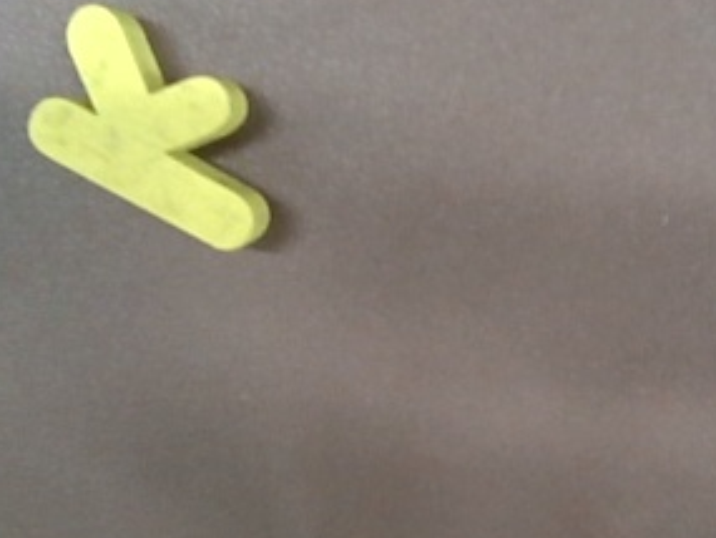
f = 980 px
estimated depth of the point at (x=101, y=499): 6 in
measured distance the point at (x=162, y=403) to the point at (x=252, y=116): 2 in
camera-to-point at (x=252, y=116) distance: 6 in
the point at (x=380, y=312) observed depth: 6 in
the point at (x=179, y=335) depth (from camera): 6 in
